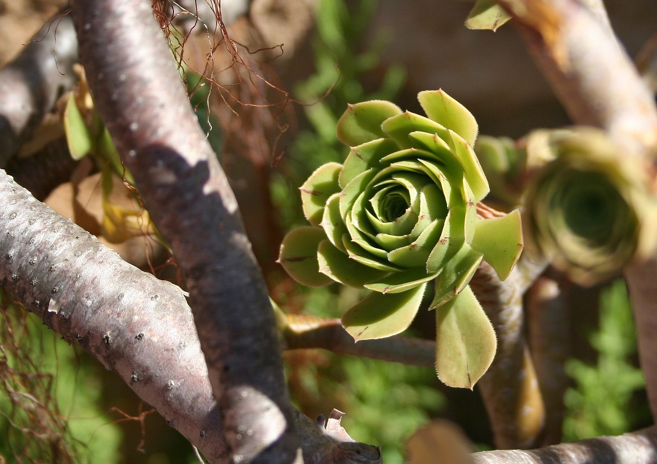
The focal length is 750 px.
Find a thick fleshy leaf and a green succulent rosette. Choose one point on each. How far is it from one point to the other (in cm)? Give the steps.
Thick fleshy leaf: pixel (463, 341), depth ≈ 29.5 cm
Green succulent rosette: pixel (408, 229), depth ≈ 29.1 cm
Difference in the image plane ≈ 4.9 cm
Depth difference = 29.5 - 29.1 = 0.4 cm
Straight-line distance = √(difference in the image plane² + depth difference²) = √(4.9² + 0.4²) = 4.9 cm
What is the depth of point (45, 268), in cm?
29.8
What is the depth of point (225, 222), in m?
0.247
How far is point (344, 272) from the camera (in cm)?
30.2
